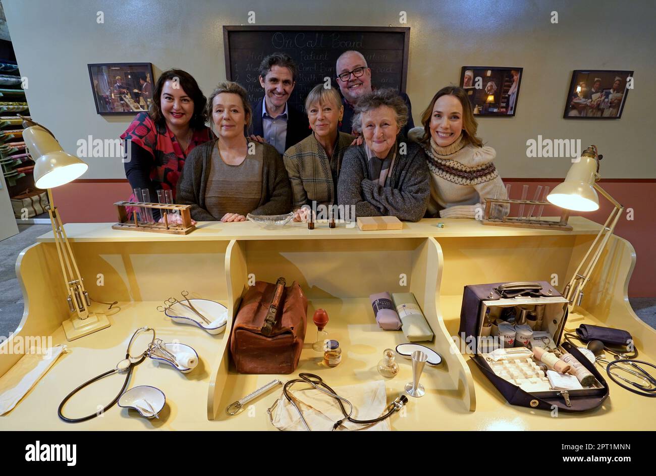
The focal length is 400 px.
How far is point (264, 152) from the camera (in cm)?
135.9
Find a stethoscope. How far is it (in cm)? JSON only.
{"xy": [340, 400], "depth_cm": 92.1}
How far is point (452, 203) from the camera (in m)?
1.31
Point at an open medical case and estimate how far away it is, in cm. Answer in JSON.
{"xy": [549, 324], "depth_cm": 108.8}
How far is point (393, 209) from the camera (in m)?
1.20
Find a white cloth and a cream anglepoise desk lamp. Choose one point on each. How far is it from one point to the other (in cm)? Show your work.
White cloth: at (330, 408), depth ≈ 90.4 cm
Cream anglepoise desk lamp: at (50, 178), depth ≈ 95.0 cm
Offset in the image plane ≈ 85.6 cm
Depth offset = 95.0 - 90.4 = 4.6 cm
Distance = sqrt(offset in the image plane^2 + depth offset^2) = sqrt(85.6^2 + 4.6^2) = 85.7 cm
